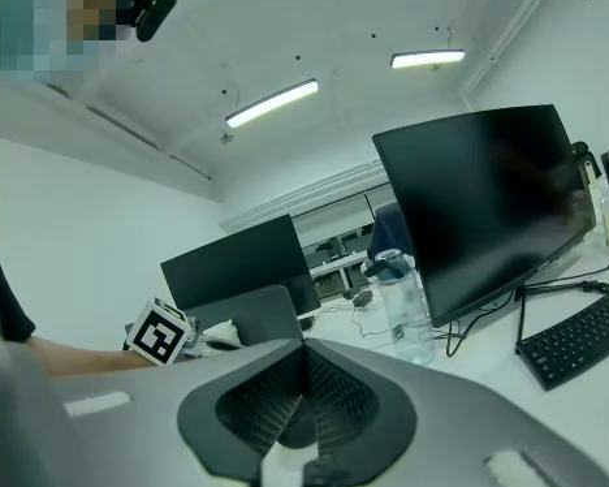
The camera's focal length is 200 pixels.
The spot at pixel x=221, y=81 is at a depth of 1.98 m.
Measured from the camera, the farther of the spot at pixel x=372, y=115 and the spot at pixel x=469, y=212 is the spot at pixel x=372, y=115.
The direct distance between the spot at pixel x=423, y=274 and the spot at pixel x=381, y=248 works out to 0.84 m.
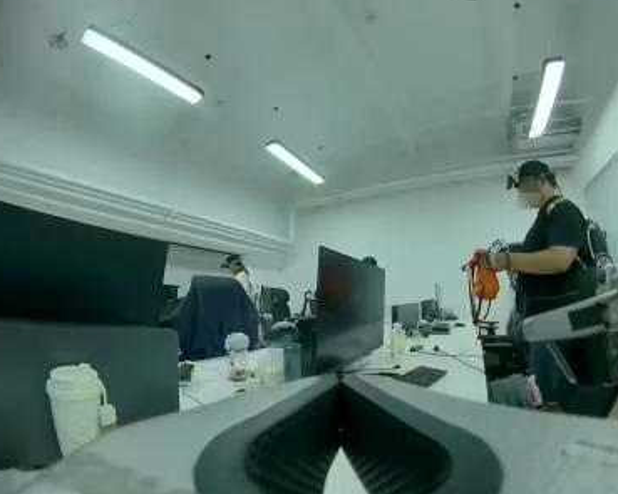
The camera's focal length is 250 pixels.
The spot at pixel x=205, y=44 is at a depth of 2.09 m.
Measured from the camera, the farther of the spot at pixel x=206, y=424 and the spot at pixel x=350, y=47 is the spot at pixel x=350, y=47.
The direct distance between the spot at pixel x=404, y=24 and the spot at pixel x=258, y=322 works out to 2.82 m.
